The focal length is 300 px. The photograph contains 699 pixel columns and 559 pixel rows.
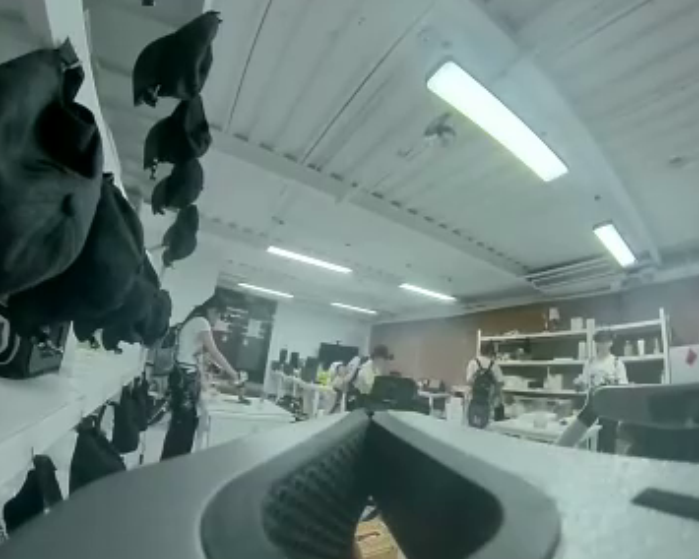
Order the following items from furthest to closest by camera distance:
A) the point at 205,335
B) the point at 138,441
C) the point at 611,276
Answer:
the point at 611,276 > the point at 205,335 > the point at 138,441

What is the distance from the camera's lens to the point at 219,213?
3.797 meters

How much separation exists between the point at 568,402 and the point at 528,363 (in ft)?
2.711

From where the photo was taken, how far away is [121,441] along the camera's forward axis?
77.5 centimetres

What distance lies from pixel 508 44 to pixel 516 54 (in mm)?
75

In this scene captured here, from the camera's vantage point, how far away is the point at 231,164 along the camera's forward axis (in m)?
2.699

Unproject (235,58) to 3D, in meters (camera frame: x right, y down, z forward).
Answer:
(-0.757, -1.434, 1.592)

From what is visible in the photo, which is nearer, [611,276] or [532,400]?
[611,276]

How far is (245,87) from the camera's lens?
1.834 metres

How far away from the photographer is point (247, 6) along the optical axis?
1243mm

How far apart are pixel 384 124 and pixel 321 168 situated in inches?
32.60

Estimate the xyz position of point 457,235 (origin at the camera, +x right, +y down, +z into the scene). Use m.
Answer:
(1.346, -0.550, 3.524)

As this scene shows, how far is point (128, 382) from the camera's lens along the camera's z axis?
3.290ft

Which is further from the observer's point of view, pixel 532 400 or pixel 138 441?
pixel 532 400

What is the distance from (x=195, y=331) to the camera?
2211 mm

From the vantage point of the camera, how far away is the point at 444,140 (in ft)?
5.251

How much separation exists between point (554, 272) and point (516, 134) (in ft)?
10.504

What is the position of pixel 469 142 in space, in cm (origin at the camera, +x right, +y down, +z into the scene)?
(92.3, -105.7, 205.6)

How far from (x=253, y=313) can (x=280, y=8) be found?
391.3 centimetres

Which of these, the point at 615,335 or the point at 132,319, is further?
the point at 615,335

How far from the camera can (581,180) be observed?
6.983 ft

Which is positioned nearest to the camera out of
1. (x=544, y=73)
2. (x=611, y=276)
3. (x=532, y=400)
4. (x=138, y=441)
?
(x=138, y=441)

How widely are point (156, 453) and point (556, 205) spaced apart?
181.59 inches
